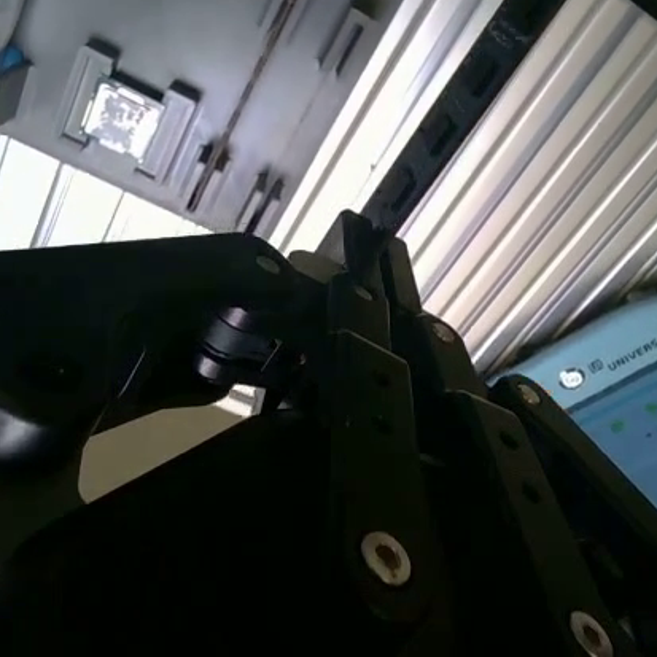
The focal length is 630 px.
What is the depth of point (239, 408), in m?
0.48
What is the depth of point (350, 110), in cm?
36.0
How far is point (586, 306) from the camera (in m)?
0.43
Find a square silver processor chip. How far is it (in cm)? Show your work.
Location: (123, 116)
Edge pixels: (89, 103), (153, 135)
Size in pixels = sqrt((153 - 89)^2 + (135 - 103)^2) = 72 px
Actual size ≈ 3.7 cm
Distance from the camera = focal length * actual size / size in pixels = 630 * 3.7 / 72 = 32.4 cm
